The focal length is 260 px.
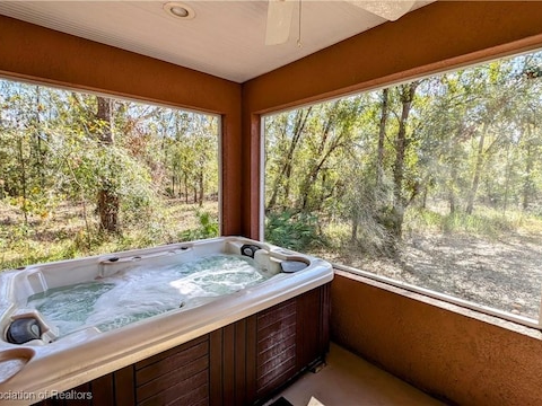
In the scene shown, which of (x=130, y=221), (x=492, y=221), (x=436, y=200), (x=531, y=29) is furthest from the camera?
(x=130, y=221)

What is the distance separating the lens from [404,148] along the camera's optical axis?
209 centimetres

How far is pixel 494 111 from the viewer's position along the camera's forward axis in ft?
5.03

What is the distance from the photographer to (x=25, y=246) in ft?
9.65

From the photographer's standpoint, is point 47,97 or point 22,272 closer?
point 22,272

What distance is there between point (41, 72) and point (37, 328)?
1.79m

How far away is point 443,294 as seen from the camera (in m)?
1.67

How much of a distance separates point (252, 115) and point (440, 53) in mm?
1891

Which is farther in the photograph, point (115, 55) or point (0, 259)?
point (0, 259)

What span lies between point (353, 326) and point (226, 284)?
1077 mm

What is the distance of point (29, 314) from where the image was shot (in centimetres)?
142

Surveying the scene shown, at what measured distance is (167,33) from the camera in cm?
200

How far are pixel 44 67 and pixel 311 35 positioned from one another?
1.98 metres

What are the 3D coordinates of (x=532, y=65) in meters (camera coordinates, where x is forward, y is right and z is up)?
(1.34, 1.44, 0.75)

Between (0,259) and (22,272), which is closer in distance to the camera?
(22,272)

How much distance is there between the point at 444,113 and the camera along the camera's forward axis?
1823mm

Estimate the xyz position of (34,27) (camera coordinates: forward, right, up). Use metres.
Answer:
(1.96, -1.68, 1.25)

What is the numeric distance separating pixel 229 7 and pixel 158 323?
6.07ft

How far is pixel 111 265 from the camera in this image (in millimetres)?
2203

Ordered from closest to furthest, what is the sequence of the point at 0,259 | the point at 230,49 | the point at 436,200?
the point at 436,200
the point at 230,49
the point at 0,259

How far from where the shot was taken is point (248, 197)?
3085mm

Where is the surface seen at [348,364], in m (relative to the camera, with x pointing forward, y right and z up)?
(1.90, 0.58, -1.21)

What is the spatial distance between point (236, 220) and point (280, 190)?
2.13 ft
